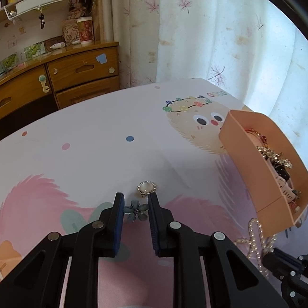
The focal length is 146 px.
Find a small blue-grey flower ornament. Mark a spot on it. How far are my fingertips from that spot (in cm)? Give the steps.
Where the fingertips would meet: at (133, 198), depth ~ 13.1 cm
Small blue-grey flower ornament: at (135, 211), depth ~ 13.4 cm
Ahead = object depth - fingertip depth = 13.4 - 13.1 = 0.3 cm
Right of the fingertips ~ 0.3 cm
Down from the fingertips ~ 1.4 cm
Total distance = sqrt(ahead**2 + right**2 + down**2) = sqrt(0.3**2 + 0.3**2 + 1.4**2) = 1.5 cm
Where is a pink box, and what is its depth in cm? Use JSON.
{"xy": [253, 180], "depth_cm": 13.3}
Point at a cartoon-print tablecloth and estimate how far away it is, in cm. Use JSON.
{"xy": [91, 133], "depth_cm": 20.6}
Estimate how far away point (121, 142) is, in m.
0.194
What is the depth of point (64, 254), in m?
0.063
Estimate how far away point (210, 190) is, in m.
0.147
